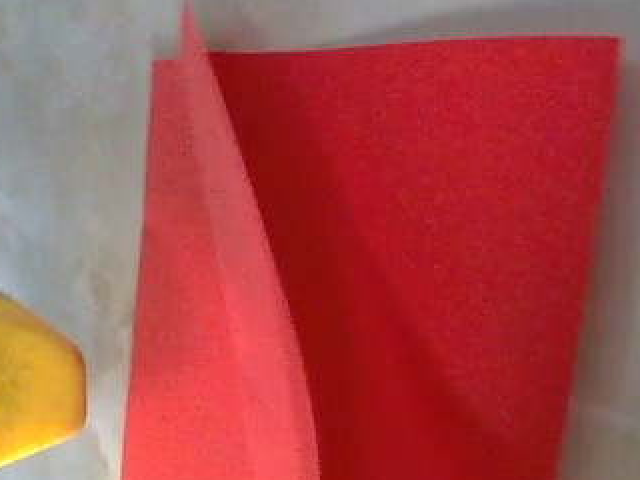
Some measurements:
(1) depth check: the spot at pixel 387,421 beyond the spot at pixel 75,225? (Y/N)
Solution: N.
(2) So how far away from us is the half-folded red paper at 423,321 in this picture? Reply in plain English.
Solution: Around 10.1 centimetres.
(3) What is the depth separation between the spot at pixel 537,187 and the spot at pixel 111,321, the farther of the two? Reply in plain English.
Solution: 7.5 centimetres more distance.
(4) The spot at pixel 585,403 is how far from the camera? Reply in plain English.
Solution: Roughly 8.6 centimetres.
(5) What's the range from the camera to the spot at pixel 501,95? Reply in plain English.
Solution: 9.4 centimetres or so.
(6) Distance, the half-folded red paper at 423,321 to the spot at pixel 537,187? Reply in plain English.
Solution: Approximately 2.3 centimetres.
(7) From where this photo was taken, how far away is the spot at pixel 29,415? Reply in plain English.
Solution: About 13.4 centimetres.
